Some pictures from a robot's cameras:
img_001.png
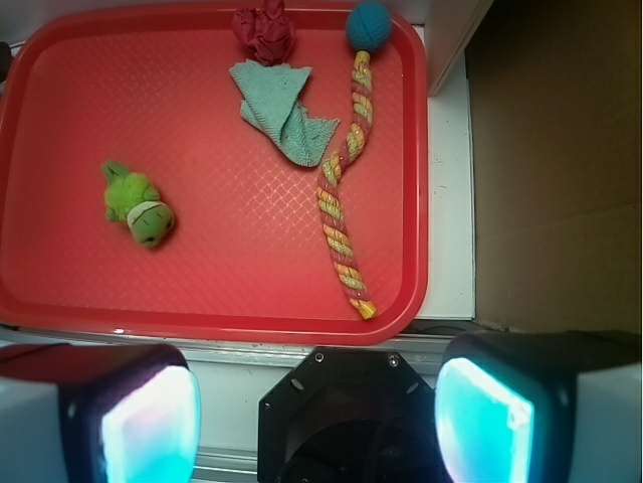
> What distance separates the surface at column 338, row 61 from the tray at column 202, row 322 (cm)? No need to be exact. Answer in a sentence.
In the real scene, the surface at column 338, row 61 and the tray at column 202, row 322 are separated by 25 cm, point to point.
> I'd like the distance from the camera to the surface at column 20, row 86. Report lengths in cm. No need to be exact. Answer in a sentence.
As far as I can tell, the surface at column 20, row 86 is 29 cm from the camera.
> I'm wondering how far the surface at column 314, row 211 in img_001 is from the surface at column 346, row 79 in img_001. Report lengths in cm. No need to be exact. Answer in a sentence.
The estimated distance from the surface at column 314, row 211 in img_001 to the surface at column 346, row 79 in img_001 is 12 cm.
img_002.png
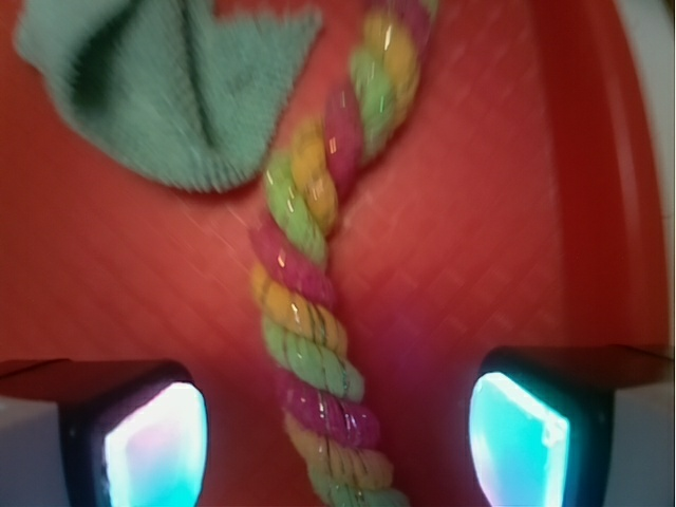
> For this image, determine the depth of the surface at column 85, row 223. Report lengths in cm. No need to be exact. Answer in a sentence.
As far as I can tell, the surface at column 85, row 223 is 10 cm from the camera.
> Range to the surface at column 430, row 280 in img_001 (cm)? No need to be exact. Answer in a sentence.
In camera coordinates, the surface at column 430, row 280 in img_001 has a depth of 27 cm.
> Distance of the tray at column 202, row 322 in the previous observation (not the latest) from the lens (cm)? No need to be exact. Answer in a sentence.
The estimated depth of the tray at column 202, row 322 in the previous observation (not the latest) from the camera is 27 cm.
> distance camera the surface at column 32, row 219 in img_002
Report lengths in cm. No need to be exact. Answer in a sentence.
The picture puts the surface at column 32, row 219 in img_002 at a depth of 10 cm.
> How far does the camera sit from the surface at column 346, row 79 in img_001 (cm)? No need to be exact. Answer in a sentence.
The range from the camera to the surface at column 346, row 79 in img_001 is 29 cm.
